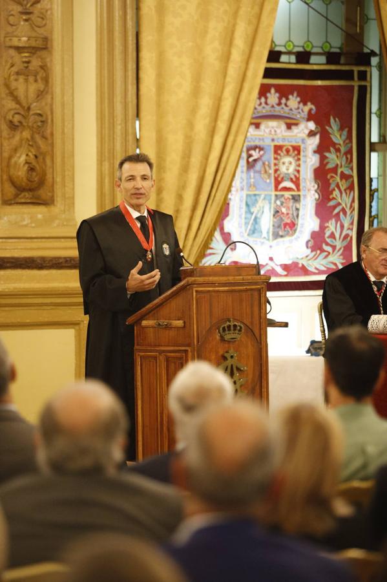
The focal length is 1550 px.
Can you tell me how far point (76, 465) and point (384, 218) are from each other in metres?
10.4

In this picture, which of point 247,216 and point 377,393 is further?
point 247,216

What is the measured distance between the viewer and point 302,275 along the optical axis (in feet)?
42.1

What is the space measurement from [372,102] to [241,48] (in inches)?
98.6

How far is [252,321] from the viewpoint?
7.48 meters

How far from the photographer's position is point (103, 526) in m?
2.87

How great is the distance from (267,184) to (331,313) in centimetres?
333

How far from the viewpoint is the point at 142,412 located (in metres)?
7.62

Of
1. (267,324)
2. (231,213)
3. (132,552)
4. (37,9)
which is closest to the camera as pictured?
(132,552)

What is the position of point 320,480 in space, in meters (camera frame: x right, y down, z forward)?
(0.25, 0.37, 3.03)

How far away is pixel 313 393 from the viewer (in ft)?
34.2

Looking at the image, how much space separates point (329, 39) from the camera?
1289 centimetres

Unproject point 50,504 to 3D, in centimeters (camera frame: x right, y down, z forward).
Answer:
(-27, 40, 290)

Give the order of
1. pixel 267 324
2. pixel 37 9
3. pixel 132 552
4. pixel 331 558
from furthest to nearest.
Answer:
1. pixel 37 9
2. pixel 267 324
3. pixel 331 558
4. pixel 132 552

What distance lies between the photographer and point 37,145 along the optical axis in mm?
10448

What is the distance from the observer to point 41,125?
10420mm

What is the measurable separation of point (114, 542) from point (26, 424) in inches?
94.0

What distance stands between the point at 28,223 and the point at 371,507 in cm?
724

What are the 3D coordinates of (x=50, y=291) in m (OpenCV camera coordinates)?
(-0.95, 0.01, 10.32)

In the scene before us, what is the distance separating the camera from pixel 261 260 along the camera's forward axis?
12815 millimetres

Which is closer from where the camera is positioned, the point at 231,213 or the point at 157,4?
the point at 157,4

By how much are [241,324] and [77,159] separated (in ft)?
11.4

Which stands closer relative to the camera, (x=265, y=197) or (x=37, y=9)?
(x=37, y=9)
